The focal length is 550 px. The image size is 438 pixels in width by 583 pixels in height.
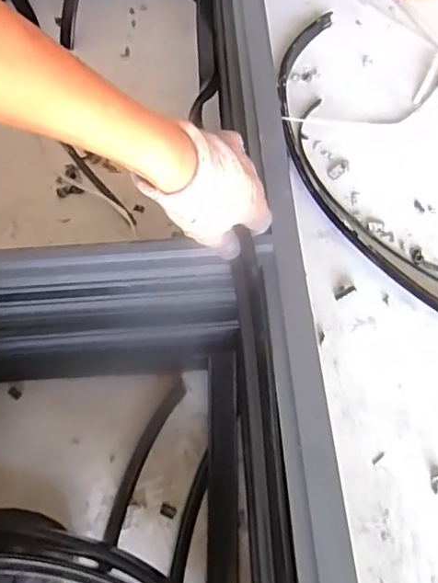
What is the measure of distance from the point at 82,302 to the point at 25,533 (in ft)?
0.695

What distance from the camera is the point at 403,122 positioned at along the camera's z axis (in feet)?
3.070

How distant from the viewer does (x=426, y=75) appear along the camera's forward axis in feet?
3.281

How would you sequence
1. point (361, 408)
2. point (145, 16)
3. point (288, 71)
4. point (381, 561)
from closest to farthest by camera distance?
point (381, 561), point (361, 408), point (288, 71), point (145, 16)

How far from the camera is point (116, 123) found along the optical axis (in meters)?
0.334

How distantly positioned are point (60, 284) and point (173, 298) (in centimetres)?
10.7

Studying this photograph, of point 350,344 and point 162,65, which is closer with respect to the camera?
point 350,344

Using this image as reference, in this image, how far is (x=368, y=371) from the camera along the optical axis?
67.9 centimetres

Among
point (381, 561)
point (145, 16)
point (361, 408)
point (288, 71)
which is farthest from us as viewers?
point (145, 16)

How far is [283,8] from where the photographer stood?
1.182 meters

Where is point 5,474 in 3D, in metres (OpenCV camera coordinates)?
(-0.237, 0.203, 0.627)

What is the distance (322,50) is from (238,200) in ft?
2.552

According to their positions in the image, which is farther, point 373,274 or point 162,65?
point 162,65

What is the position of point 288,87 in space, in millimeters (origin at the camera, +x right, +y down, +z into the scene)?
(130, -380, 997)

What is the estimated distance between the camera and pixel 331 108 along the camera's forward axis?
3.176 ft

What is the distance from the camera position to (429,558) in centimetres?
56.1

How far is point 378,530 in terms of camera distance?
0.581 meters

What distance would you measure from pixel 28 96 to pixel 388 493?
53.1 centimetres

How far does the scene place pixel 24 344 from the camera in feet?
1.985

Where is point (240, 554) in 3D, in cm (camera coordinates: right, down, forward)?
(2.3, 27.0, 57.0)

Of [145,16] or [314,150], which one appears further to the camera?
[145,16]

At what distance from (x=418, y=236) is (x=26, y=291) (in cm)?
55.4

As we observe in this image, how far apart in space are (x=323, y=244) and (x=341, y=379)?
0.210 metres
